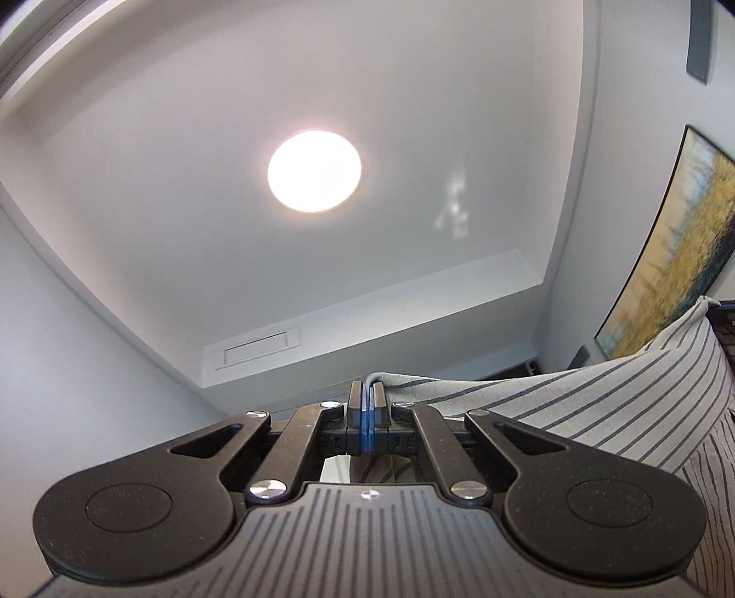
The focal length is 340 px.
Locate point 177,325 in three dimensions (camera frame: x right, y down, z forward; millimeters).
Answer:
(-1400, 164, 2221)

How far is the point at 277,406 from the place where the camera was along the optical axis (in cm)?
268.8

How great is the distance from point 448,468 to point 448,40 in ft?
6.095

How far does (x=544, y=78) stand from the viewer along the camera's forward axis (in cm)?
146.1

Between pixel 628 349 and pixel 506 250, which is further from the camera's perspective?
pixel 506 250

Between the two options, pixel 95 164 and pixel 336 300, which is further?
pixel 336 300

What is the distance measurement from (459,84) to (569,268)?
137.3 cm

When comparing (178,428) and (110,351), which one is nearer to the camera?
(110,351)

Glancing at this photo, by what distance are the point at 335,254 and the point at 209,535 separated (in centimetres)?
213.9

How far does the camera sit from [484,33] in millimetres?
1292

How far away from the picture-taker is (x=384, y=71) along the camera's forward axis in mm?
1397

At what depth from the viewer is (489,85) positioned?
1.520m

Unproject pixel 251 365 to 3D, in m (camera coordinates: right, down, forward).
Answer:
(-0.833, 0.436, 2.288)

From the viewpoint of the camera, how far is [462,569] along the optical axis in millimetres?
40

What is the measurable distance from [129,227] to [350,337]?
62.02 inches

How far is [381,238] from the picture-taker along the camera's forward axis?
84.17 inches

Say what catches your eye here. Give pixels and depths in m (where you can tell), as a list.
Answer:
- framed painting (671, 258)
- vent (255, 347): 2.348 m
- ceiling lamp (315, 171): 1.722 m
- striped garment (597, 396)

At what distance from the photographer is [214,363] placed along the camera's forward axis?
2.346 meters
